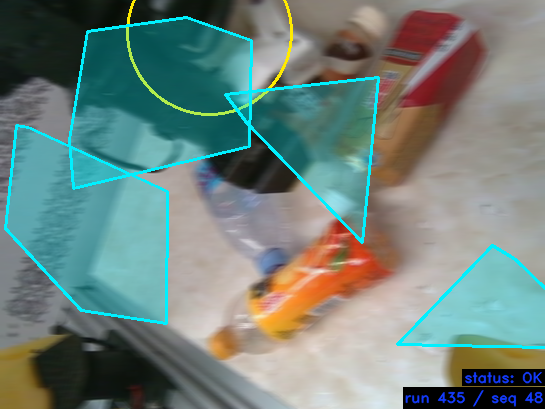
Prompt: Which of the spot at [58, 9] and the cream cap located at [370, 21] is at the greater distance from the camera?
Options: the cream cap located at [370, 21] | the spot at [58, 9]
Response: the cream cap located at [370, 21]

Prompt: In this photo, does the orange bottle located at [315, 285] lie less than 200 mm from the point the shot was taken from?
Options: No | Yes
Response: No

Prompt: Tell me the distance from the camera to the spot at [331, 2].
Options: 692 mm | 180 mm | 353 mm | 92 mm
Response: 353 mm

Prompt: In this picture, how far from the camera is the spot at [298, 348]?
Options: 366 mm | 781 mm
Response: 366 mm

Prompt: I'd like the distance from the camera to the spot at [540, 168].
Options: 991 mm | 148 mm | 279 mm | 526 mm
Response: 279 mm

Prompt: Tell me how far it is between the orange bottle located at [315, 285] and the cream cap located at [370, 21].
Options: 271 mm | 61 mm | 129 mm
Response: 271 mm

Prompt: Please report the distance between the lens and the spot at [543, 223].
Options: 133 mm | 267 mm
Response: 267 mm

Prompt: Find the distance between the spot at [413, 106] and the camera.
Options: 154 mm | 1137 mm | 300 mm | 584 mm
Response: 300 mm

